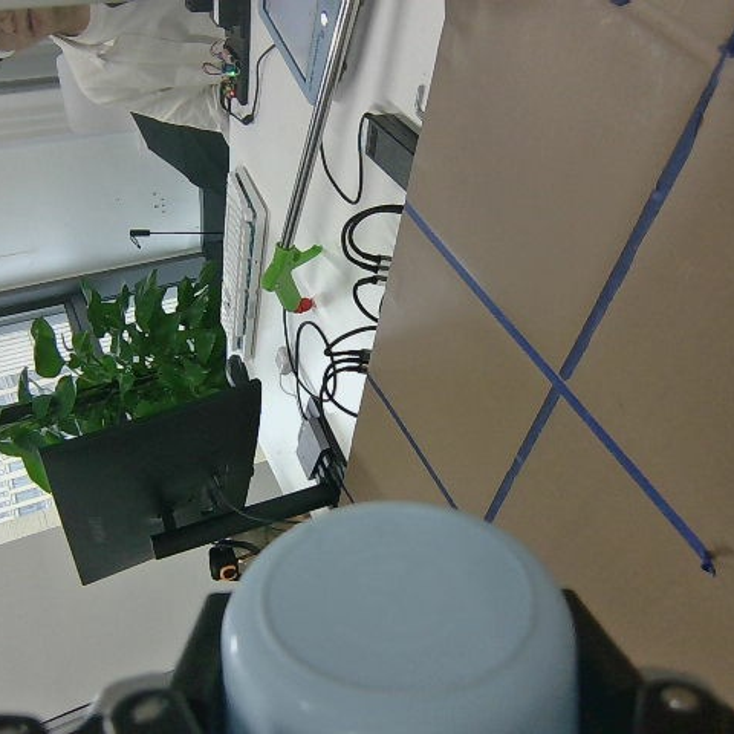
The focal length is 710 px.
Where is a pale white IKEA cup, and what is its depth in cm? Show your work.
Pixel: (386, 618)
Endpoints: (225, 618), (569, 618)
Span in pixels = 569 - 225 = 344 px
Physical span: about 5.8 cm
Depth = focal length * physical span / span in pixels = 710 * 5.8 / 344 = 12.0 cm
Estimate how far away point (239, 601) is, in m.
0.123
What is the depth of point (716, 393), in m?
0.411
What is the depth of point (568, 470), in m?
0.551
